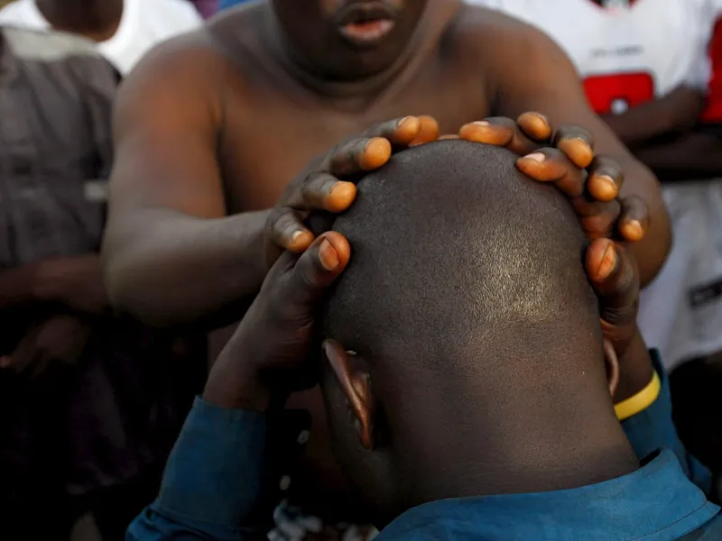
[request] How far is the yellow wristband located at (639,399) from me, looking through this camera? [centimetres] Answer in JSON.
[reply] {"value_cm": 111.9}
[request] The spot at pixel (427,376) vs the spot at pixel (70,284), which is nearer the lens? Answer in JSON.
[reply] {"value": "spot at pixel (427,376)"}
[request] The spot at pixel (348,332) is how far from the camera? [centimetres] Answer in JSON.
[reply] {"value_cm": 97.6}
